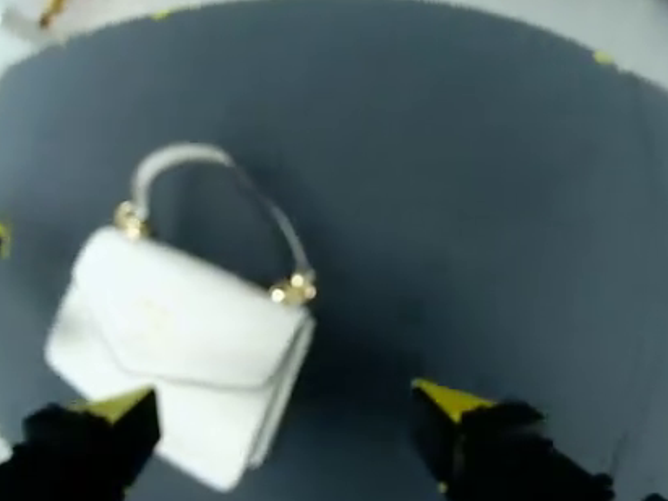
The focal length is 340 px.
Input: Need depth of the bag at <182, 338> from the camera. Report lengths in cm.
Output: 20.4
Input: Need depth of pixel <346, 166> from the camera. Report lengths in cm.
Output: 27.0
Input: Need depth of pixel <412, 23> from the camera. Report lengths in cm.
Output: 29.4
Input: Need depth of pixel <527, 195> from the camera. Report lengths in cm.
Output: 24.5
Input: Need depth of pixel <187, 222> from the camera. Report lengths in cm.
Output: 28.0
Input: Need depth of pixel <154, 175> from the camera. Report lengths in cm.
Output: 29.6
